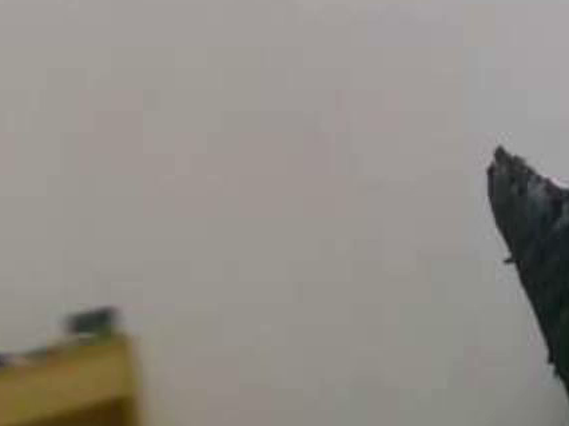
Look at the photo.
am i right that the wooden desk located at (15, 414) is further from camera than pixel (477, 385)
no

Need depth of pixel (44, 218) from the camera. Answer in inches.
70.4 in

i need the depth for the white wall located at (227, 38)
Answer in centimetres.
203.9 cm

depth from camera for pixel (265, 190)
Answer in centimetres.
204.0 cm

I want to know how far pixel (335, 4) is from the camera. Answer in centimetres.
218.9 cm

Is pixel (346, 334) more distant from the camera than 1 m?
yes

